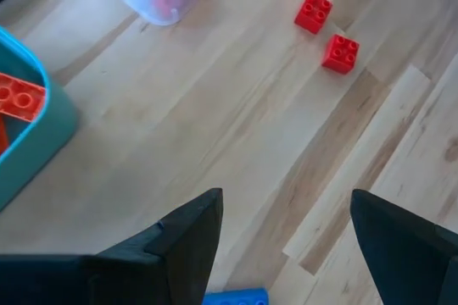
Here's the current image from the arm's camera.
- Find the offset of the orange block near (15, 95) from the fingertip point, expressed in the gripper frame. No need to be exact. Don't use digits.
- Left twenty-three centimetres, then up two centimetres, then forward fourteen centimetres
